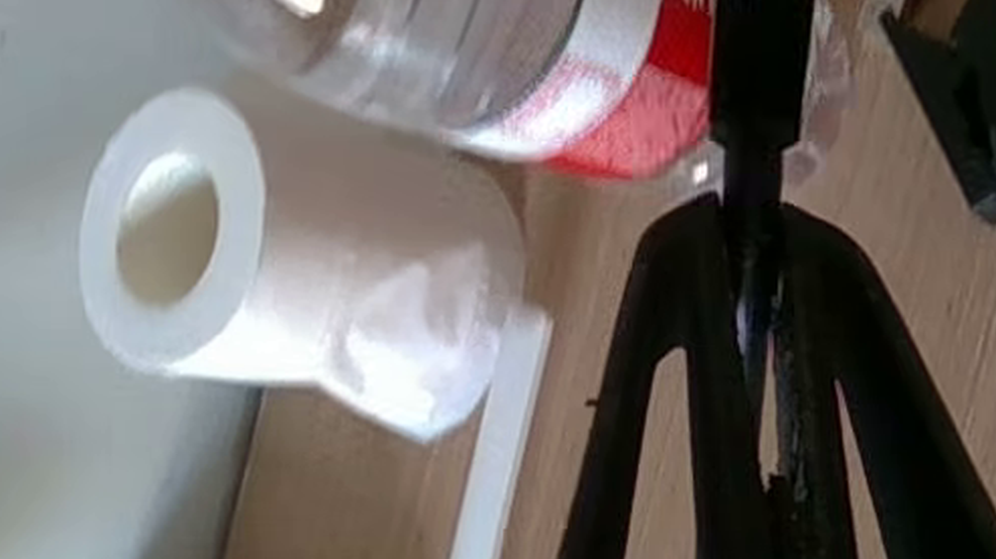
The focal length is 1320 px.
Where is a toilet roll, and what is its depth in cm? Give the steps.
Pixel: (295, 249)
Opposite edges: (86, 206), (512, 310)
Span in pixels = √((512 − 86)² + (310 − 206)²) = 439 px
Real span ≈ 12.4 cm
Depth = focal length × real span ÷ span in pixels = 1320 × 12.4 ÷ 439 = 37.3 cm
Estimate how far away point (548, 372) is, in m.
0.400
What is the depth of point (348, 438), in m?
0.446
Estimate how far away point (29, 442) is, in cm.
41.3
